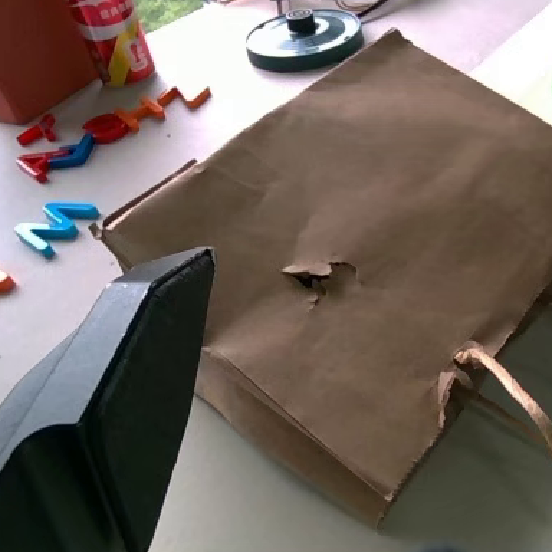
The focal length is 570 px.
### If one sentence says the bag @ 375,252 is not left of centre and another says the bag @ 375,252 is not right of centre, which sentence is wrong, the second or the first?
the second

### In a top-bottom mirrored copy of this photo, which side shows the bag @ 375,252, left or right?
right

